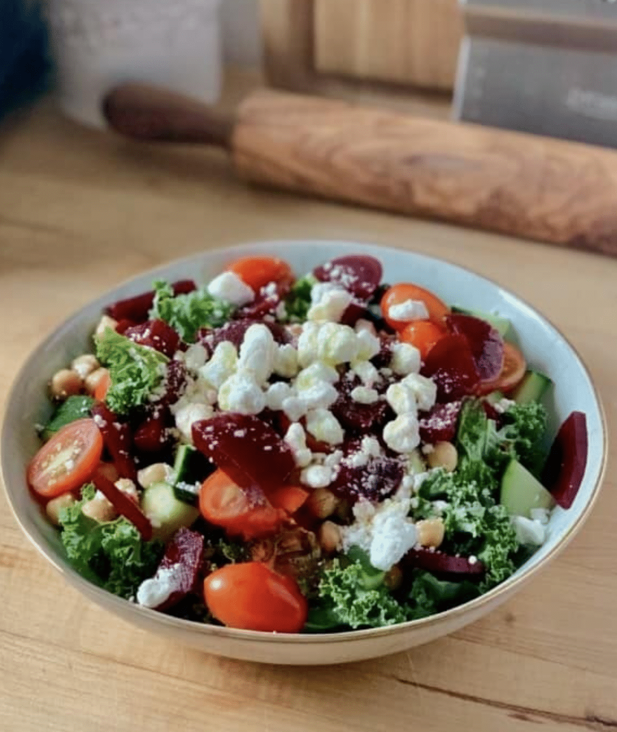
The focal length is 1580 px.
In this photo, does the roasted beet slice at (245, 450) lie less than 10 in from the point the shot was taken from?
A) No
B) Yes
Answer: A
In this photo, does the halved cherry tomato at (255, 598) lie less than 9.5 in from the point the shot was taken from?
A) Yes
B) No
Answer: B
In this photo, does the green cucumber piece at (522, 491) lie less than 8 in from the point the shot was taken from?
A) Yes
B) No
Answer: B
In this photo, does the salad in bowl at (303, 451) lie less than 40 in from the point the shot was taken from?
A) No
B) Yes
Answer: B
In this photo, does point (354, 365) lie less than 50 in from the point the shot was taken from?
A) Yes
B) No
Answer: A
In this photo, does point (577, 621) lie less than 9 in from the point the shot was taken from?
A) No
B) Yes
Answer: A
